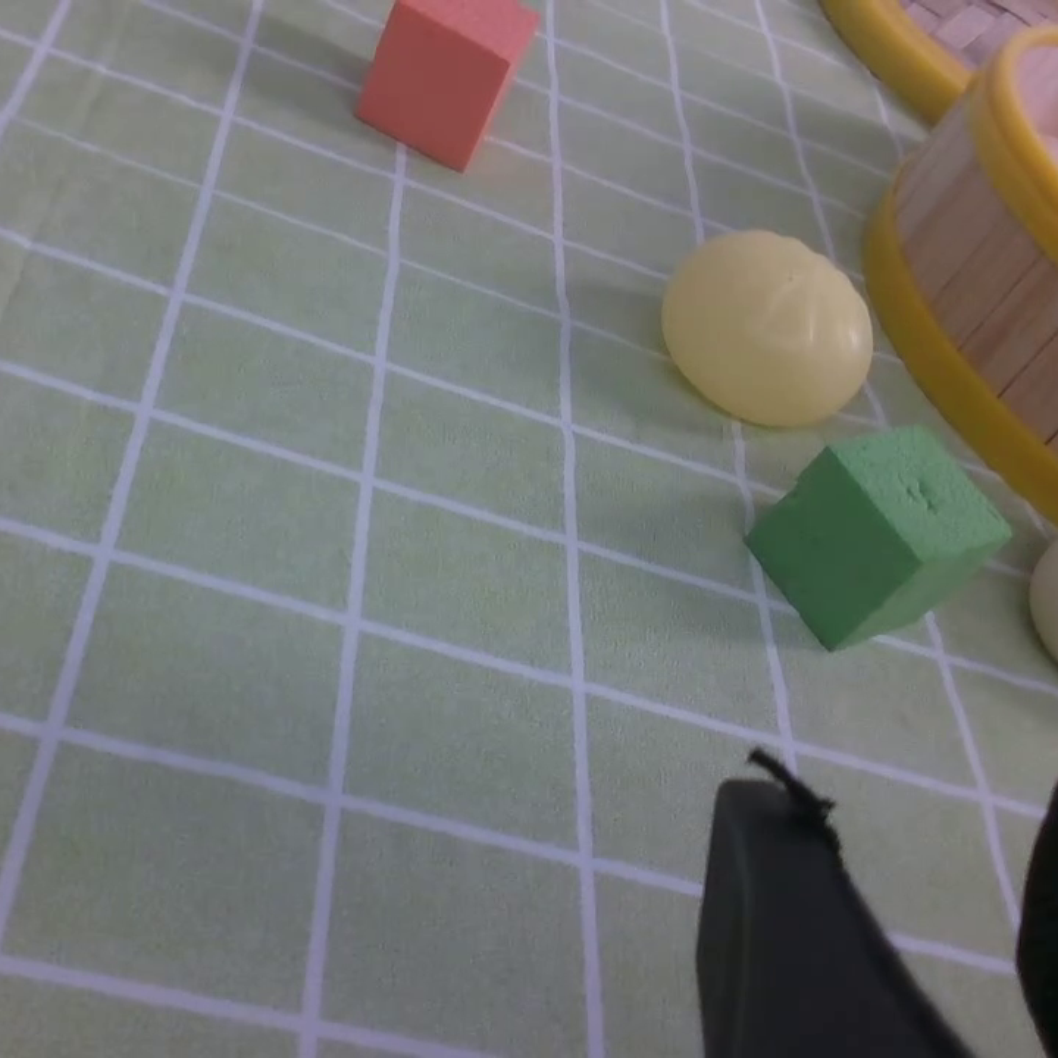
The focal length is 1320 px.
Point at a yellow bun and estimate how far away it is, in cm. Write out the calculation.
Pixel: (761, 306)
Opposite edges: (685, 261), (850, 398)
Size in pixels = √((850 - 685)² + (398 - 261)²) = 214 px
Actual size ≈ 5.4 cm
Depth = focal length × actual size / size in pixels = 1320 × 5.4 / 214 = 33.3 cm
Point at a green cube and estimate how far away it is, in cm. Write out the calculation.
Pixel: (879, 534)
Opposite edges: (791, 603), (955, 464)
Size in pixels = √((955 - 791)² + (603 - 464)²) = 215 px
Actual size ≈ 4.8 cm
Depth = focal length × actual size / size in pixels = 1320 × 4.8 / 215 = 29.5 cm
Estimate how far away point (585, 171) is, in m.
0.404
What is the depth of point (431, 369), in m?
0.311
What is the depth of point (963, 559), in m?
0.288
